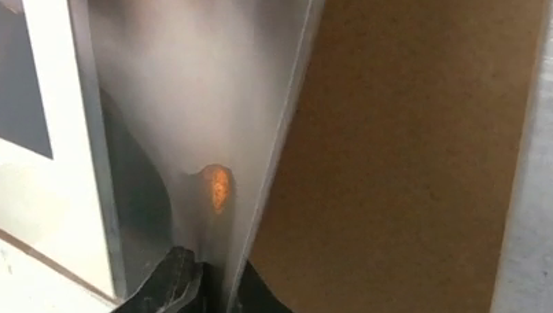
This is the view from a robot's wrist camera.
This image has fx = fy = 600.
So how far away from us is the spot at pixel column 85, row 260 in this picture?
The depth is 22.5 centimeters.
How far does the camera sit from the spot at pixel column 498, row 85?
I'd say 11.0 centimeters.
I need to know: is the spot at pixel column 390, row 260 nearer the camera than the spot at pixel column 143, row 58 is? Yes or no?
yes
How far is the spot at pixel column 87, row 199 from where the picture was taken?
Depth: 20.6 centimeters.
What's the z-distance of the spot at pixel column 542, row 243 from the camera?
Roughly 11.7 centimeters from the viewpoint.
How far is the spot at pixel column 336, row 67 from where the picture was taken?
12.7 centimeters.
